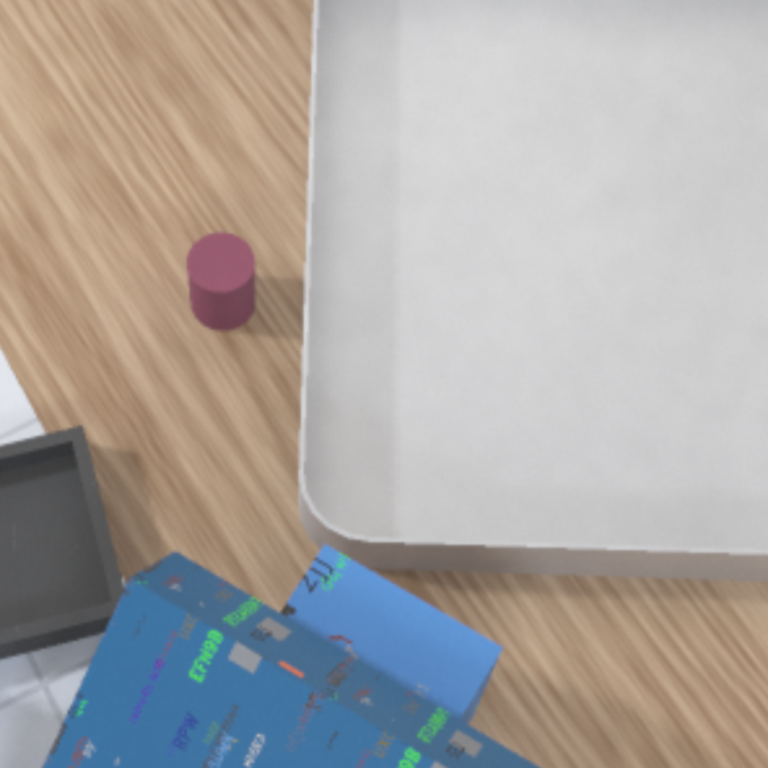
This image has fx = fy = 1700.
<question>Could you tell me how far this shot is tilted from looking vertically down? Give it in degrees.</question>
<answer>approximately 26 deg</answer>
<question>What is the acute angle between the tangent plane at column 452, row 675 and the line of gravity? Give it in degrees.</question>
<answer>approximately 90 deg</answer>
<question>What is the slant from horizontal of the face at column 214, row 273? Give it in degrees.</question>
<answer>approximately 1 deg</answer>
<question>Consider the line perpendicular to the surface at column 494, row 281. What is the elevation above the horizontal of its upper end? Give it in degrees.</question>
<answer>approximately 90 deg</answer>
